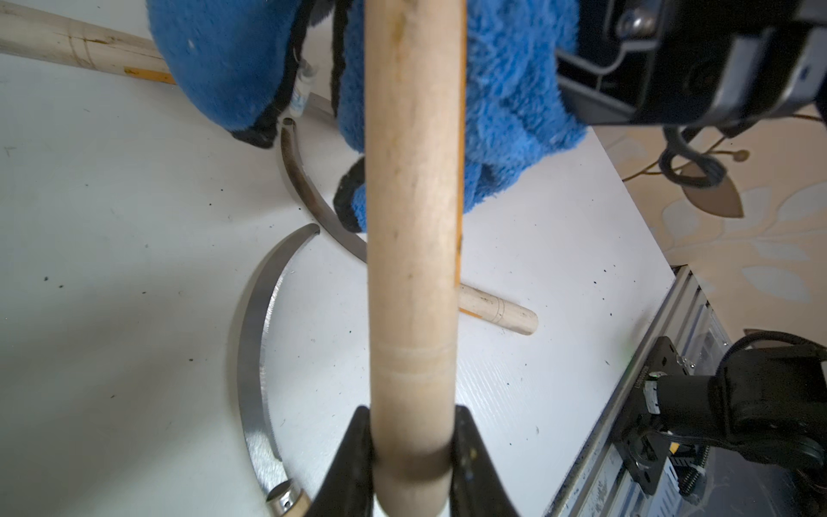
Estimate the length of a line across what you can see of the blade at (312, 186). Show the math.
Physical size ≈ 10.9 cm
Opposite edges: (281, 132), (352, 254)
Size in pixels = sqrt((352 - 281)^2 + (254 - 132)^2) = 141 px
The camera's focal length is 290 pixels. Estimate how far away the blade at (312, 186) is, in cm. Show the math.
Depth = focal length * physical size / size in pixels = 290 * 10.9 / 141 = 22.4 cm
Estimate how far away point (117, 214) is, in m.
0.170
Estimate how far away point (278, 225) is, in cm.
21.2
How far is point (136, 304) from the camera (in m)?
0.163
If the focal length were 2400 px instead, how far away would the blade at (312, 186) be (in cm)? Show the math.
Depth = focal length * physical size / size in pixels = 2400 * 10.9 / 141 = 185.5 cm
